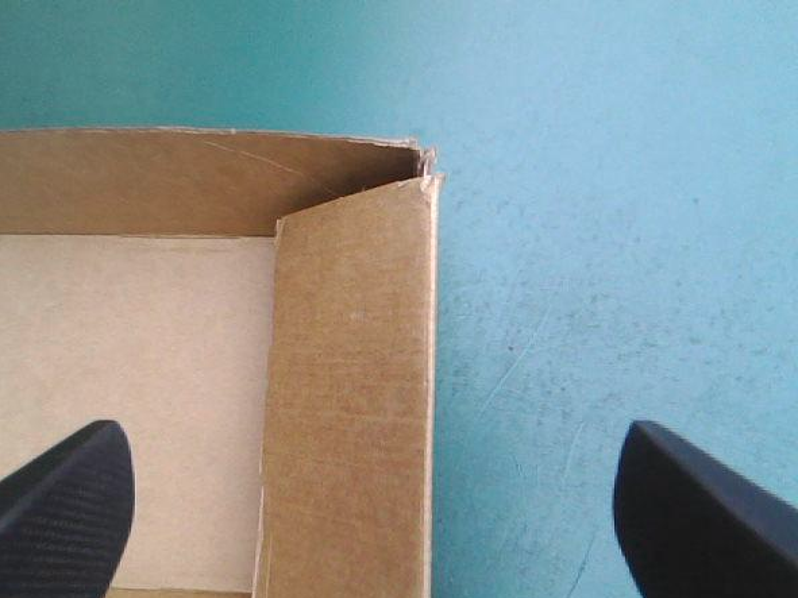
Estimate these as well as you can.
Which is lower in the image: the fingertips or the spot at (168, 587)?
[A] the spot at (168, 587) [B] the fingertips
A
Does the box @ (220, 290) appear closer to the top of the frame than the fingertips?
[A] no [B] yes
B
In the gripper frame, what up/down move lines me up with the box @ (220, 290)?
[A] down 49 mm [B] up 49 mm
A
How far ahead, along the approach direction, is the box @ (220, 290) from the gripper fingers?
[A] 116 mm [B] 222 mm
B
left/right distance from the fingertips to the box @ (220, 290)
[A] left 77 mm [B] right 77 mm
A
